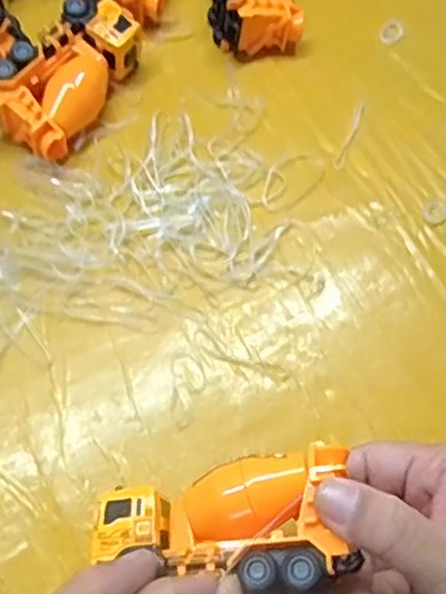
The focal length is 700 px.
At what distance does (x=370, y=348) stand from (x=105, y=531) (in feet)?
0.57

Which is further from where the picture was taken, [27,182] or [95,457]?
[27,182]

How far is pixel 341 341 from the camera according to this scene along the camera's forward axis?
37.3 centimetres

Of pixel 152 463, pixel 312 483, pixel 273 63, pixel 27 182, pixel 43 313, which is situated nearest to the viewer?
pixel 312 483

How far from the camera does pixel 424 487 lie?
277 millimetres

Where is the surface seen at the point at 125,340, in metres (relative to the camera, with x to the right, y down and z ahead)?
(-0.052, 0.024, 0.375)

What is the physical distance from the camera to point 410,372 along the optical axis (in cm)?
36.6

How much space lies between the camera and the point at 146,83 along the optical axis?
0.46m

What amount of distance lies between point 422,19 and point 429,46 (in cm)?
2.8

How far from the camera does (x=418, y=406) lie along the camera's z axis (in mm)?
357

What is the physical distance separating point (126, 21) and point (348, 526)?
0.34 meters

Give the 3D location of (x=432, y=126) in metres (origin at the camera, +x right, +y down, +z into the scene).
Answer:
(0.134, -0.109, 0.449)

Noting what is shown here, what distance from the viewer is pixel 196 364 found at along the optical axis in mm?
368

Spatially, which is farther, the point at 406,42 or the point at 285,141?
the point at 406,42

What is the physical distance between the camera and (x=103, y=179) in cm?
42.1

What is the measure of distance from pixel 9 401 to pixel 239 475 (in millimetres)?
145

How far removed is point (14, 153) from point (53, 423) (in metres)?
0.17

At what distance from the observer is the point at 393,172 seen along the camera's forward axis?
1.415 ft

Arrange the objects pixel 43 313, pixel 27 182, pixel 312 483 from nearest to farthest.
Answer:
pixel 312 483
pixel 43 313
pixel 27 182

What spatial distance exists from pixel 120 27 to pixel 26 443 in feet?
0.85

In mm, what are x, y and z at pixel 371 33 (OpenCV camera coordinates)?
(102, -179, 485)

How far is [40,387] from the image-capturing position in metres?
0.36
